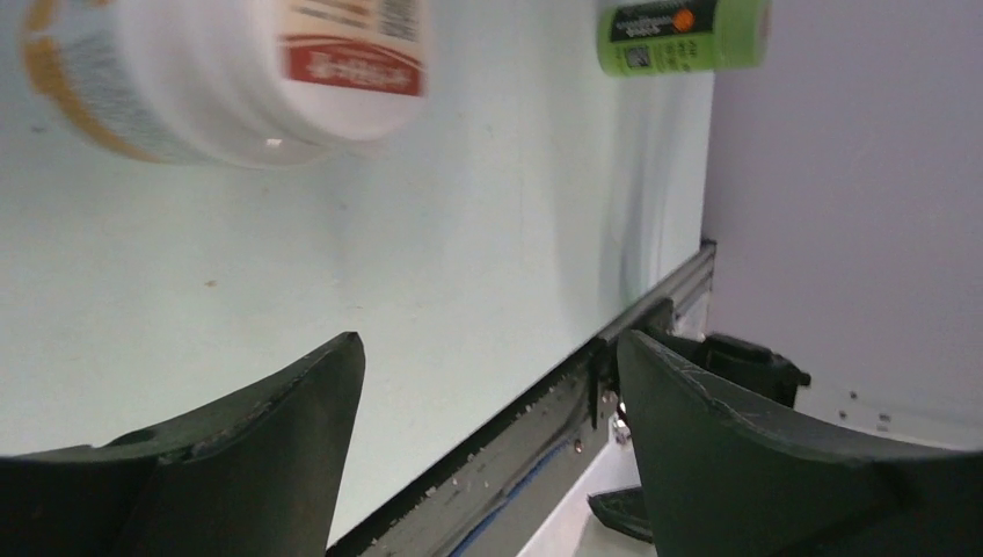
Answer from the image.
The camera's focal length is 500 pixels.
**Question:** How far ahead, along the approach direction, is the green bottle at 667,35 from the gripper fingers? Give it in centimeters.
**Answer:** 25.9

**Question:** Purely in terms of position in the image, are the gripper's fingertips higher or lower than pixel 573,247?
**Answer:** Lower

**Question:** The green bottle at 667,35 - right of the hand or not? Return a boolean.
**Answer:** True

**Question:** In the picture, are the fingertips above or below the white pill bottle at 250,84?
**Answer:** Below

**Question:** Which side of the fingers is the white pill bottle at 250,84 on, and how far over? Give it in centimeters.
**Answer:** 3.6 to the left

